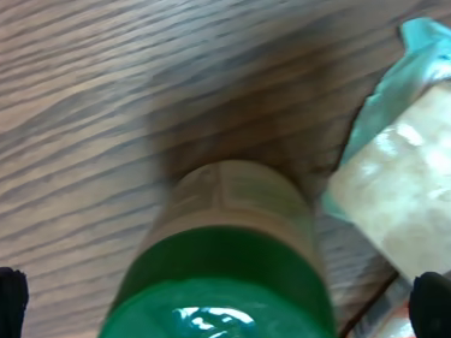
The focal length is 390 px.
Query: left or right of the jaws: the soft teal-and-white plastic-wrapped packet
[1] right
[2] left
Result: 1
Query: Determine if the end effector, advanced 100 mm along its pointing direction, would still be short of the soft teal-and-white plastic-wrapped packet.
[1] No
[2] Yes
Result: 1
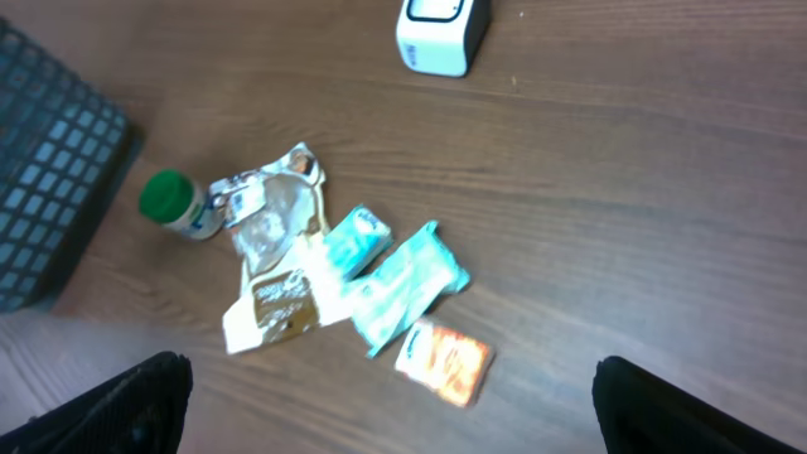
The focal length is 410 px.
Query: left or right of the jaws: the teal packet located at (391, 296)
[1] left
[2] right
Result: 1
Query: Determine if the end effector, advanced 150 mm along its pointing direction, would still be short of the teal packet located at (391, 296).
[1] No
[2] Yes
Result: 2
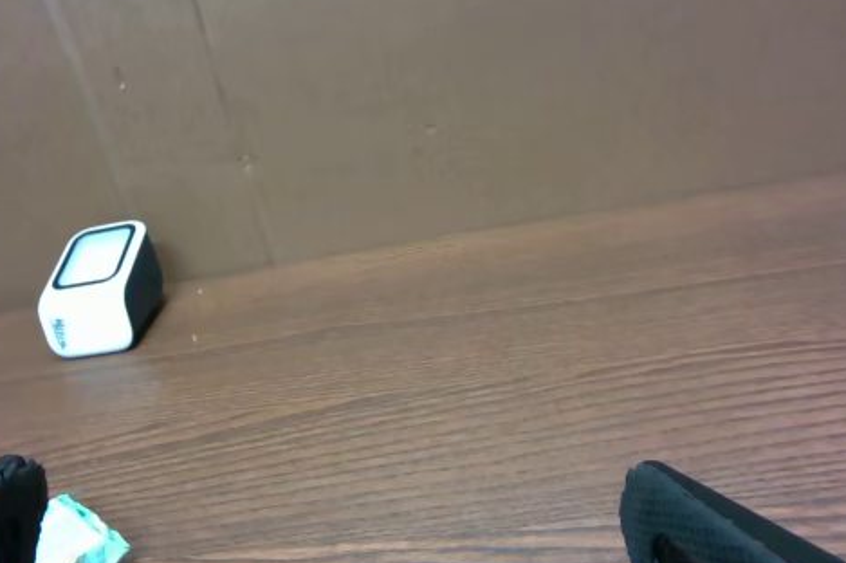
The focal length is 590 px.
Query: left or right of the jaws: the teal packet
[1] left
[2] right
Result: 1
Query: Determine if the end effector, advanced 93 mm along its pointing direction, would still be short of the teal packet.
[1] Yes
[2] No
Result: 1
